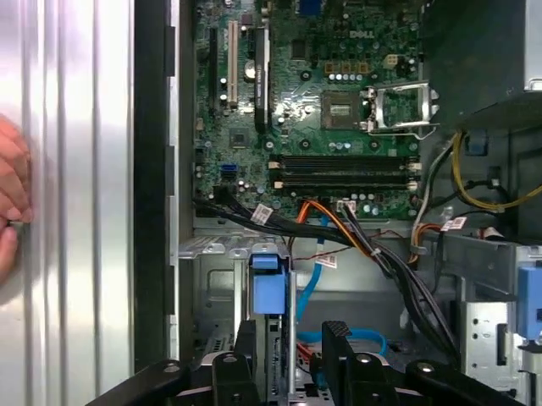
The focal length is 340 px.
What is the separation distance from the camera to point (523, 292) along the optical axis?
0.219m

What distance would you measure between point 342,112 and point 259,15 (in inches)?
5.48

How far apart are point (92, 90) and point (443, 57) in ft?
1.250

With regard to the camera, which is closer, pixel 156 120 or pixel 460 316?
pixel 156 120

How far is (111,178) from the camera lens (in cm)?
38.4

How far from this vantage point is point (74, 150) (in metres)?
0.384

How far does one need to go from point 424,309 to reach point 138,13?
1.020 ft

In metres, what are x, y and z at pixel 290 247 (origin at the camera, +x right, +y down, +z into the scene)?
(0.021, 0.038, 0.315)

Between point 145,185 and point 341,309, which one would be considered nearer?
point 145,185

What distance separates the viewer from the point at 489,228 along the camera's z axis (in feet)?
1.024

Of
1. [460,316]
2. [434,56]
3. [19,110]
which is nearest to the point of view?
[460,316]

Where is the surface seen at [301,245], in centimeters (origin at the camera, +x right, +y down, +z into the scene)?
(3.2, 3.9, 33.4)

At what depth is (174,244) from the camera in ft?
0.709

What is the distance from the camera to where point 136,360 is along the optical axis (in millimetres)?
209

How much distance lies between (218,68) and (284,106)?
83 millimetres

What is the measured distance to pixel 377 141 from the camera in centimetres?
36.7

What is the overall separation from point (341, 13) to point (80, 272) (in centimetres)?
41.5

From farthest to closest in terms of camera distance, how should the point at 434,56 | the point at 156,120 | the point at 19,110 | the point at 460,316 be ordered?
the point at 19,110 → the point at 434,56 → the point at 460,316 → the point at 156,120

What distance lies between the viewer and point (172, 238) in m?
0.216

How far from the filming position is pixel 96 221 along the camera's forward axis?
385 mm

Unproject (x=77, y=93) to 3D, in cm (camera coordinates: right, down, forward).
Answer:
(-22.0, -13.1, 38.3)

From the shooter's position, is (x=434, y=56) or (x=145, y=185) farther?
(x=434, y=56)

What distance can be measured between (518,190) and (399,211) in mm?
132
